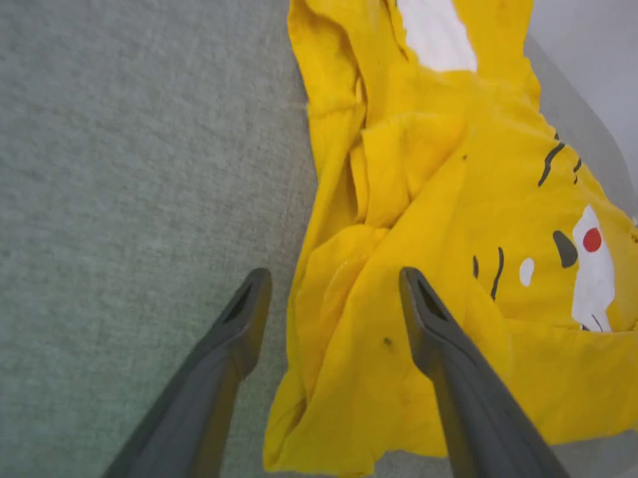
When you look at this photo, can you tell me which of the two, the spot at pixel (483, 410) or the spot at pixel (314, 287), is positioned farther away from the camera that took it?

the spot at pixel (314, 287)

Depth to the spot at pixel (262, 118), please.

125 millimetres

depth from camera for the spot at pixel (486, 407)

60 millimetres

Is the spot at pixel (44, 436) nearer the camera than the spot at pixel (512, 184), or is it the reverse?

the spot at pixel (44, 436)

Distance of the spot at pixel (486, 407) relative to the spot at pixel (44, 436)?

108 millimetres

